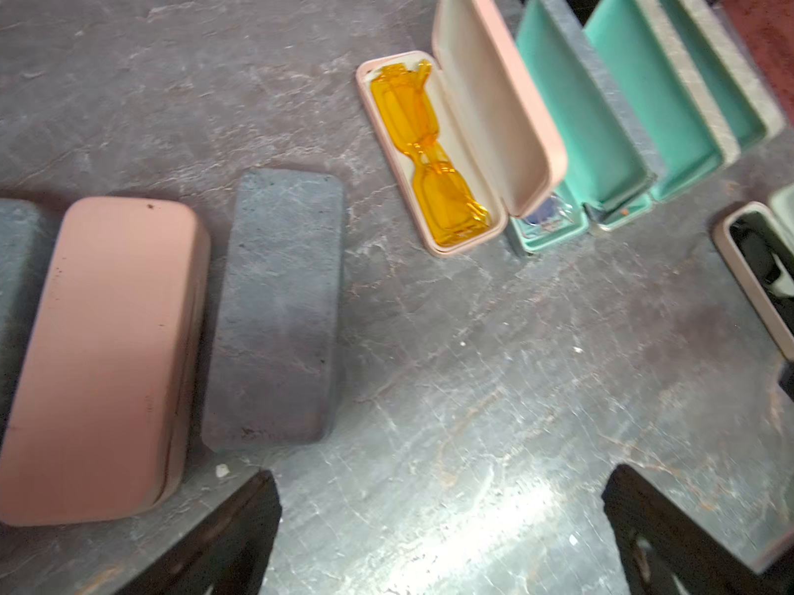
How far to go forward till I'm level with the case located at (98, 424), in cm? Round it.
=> about 6 centimeters
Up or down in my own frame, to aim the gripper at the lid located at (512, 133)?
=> up
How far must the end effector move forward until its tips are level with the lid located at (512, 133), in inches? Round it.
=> about 8 inches
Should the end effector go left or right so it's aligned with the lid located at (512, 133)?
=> right
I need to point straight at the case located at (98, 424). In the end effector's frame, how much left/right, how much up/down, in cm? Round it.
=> left by 18 centimeters; down by 5 centimeters
